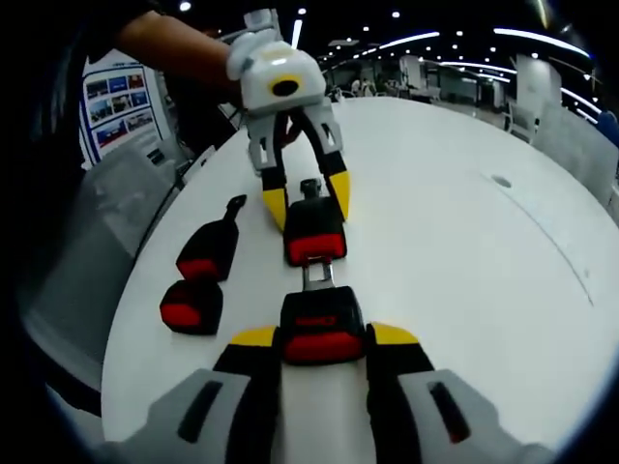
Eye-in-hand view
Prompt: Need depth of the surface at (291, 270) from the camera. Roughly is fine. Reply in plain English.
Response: That's 17 cm.

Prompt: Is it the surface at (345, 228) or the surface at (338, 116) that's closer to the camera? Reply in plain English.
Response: The surface at (345, 228) is closer to the camera.

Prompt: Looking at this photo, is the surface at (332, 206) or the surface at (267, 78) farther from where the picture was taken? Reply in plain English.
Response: The surface at (332, 206) sits farther back.

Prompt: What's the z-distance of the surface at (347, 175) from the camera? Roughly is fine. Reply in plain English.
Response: Estimated at 19 cm.

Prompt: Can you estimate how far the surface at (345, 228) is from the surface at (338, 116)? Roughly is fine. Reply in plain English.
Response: 67 cm

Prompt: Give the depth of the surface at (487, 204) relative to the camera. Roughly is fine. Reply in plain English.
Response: I'd say 20 cm.

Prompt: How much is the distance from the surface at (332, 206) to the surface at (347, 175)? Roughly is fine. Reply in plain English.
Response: Around 4 cm.

